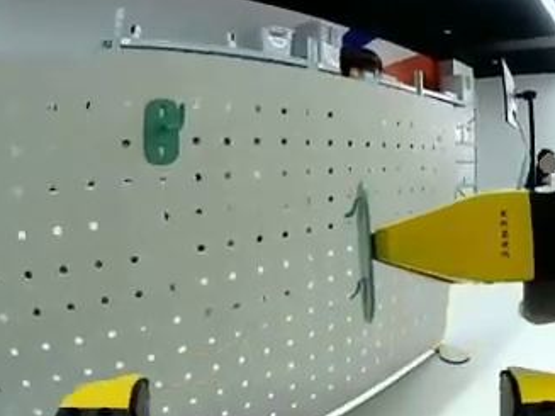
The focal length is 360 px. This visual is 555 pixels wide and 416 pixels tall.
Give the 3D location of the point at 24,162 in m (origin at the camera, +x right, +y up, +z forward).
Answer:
(-0.161, 0.028, 0.184)

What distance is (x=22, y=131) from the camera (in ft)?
0.59

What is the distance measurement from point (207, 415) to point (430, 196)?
1.181 ft

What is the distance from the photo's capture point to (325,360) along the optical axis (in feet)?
1.14

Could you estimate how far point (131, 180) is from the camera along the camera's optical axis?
22.7 centimetres

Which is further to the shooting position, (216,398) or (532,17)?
(532,17)

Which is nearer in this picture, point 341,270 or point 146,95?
point 146,95

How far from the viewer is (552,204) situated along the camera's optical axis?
0.08 m

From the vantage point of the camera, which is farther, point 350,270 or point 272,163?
point 350,270

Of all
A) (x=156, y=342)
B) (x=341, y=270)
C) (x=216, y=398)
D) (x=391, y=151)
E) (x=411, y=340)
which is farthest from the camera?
(x=411, y=340)

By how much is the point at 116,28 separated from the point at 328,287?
2.14m

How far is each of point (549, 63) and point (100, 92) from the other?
600.5 cm

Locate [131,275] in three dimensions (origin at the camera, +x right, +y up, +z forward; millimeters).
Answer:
(-102, -46, 233)

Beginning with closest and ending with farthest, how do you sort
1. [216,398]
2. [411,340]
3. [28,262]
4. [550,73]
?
[28,262], [216,398], [411,340], [550,73]

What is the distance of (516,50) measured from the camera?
12.649ft

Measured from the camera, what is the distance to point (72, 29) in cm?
210.2

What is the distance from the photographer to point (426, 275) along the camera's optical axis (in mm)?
105

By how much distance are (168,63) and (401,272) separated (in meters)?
0.34

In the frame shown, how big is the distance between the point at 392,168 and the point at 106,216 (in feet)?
0.96

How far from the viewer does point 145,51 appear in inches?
8.66

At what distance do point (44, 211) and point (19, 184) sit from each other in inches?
0.98

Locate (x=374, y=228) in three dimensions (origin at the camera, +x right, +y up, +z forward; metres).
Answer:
(0.102, -0.022, 0.369)

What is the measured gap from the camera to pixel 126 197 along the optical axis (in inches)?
8.91
